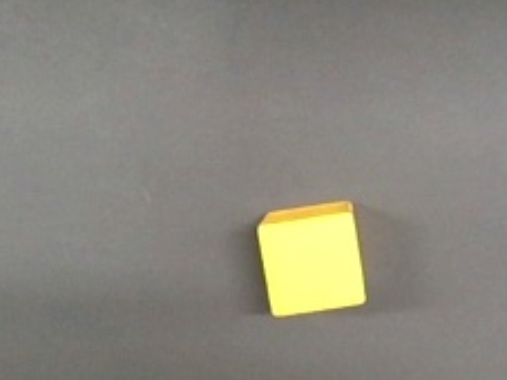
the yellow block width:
4.9 cm
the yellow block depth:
44.8 cm
